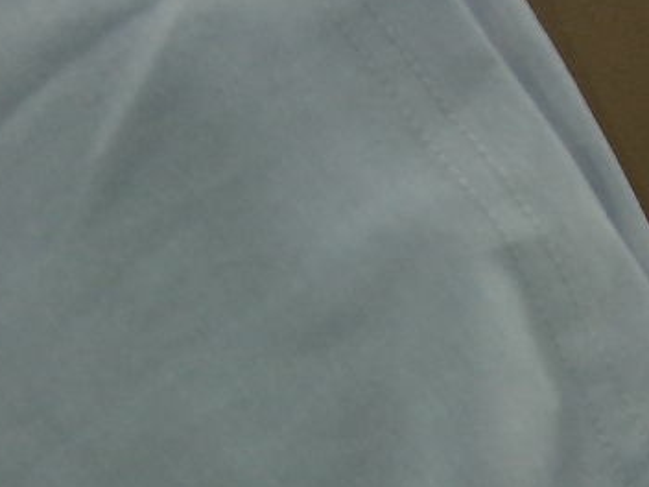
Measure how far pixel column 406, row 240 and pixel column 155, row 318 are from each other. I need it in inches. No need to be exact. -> 2 inches
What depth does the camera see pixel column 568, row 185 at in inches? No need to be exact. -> 6 inches
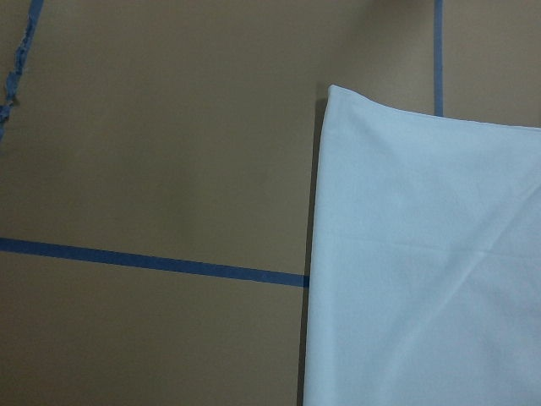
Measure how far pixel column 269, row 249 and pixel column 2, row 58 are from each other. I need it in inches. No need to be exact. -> 11 inches
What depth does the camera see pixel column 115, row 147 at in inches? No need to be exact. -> 13 inches
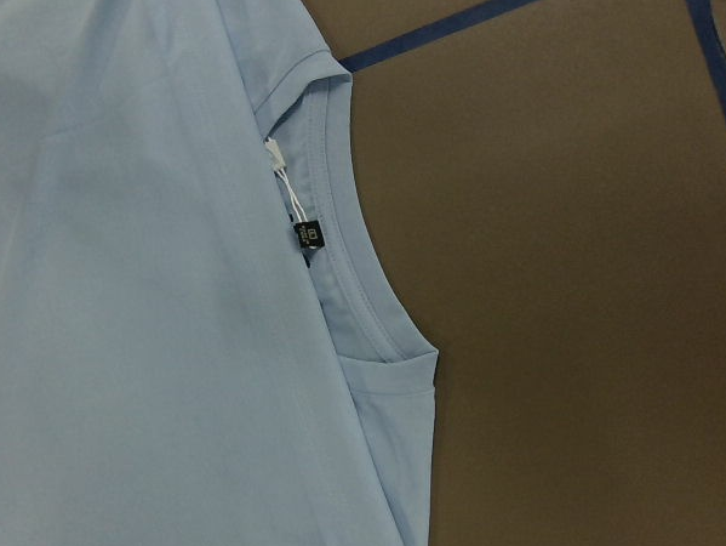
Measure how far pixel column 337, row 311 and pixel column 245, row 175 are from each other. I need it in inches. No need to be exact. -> 4 inches
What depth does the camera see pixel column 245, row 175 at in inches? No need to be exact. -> 13 inches
